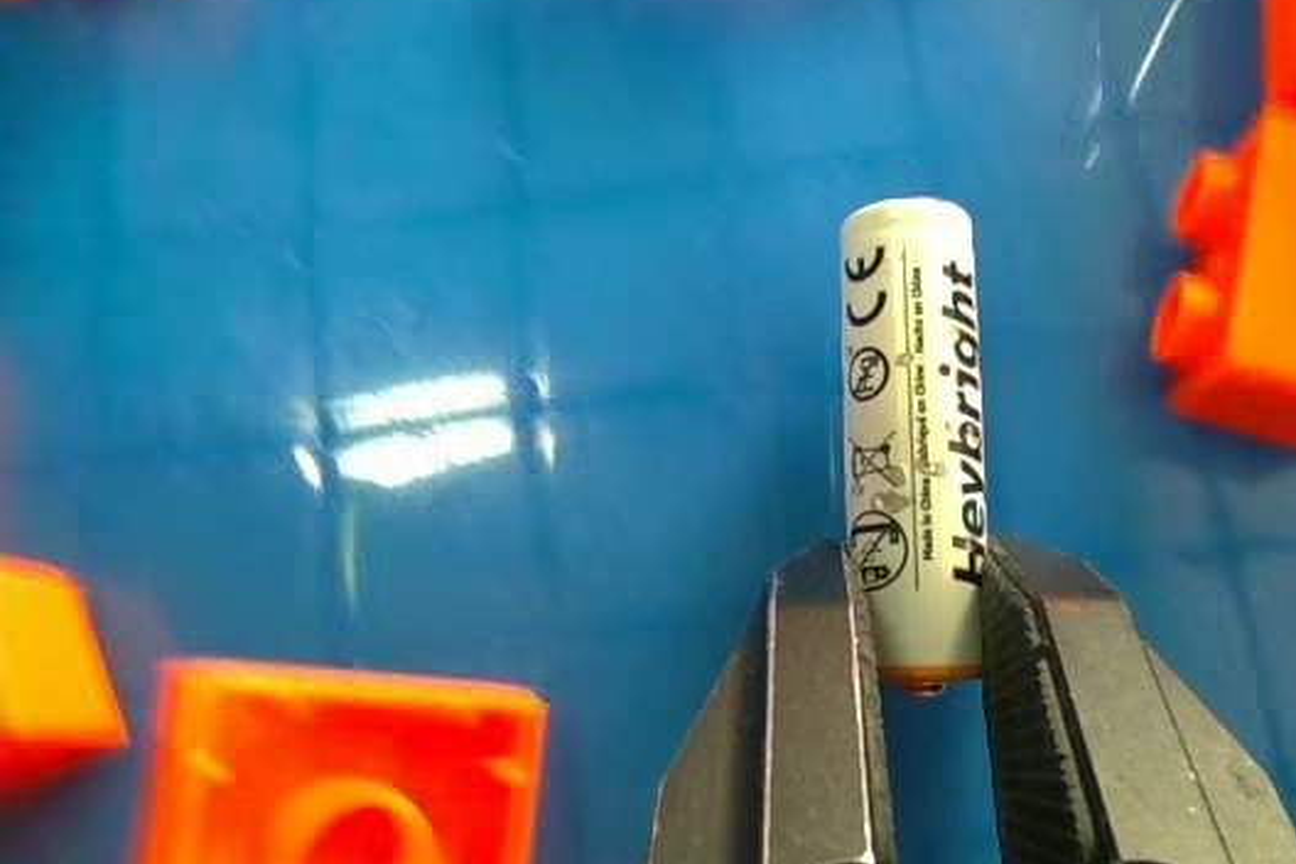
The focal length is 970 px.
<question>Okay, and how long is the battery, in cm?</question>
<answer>4.9</answer>
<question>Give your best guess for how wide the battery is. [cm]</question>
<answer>1.4</answer>
